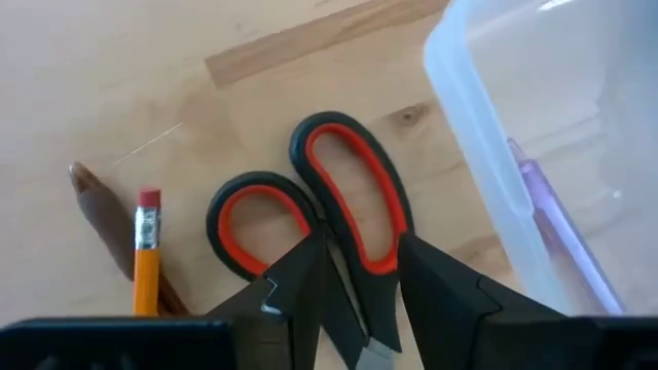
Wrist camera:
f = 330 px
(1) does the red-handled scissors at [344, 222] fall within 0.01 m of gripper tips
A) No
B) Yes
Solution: A
